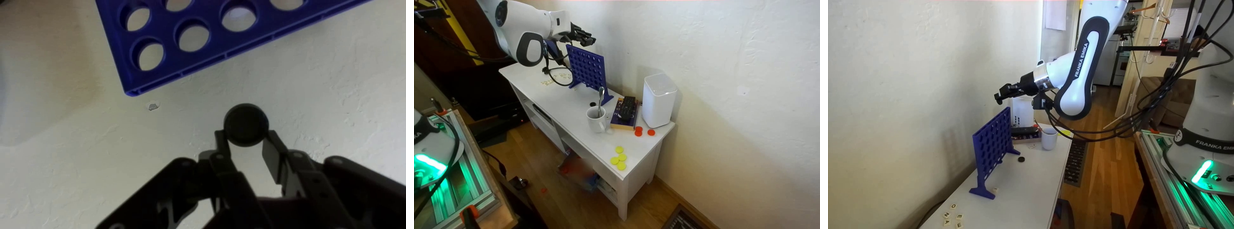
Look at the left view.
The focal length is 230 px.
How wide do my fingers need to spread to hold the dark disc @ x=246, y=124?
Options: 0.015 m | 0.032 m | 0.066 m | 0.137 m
0.032 m

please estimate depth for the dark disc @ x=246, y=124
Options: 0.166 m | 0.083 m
0.166 m

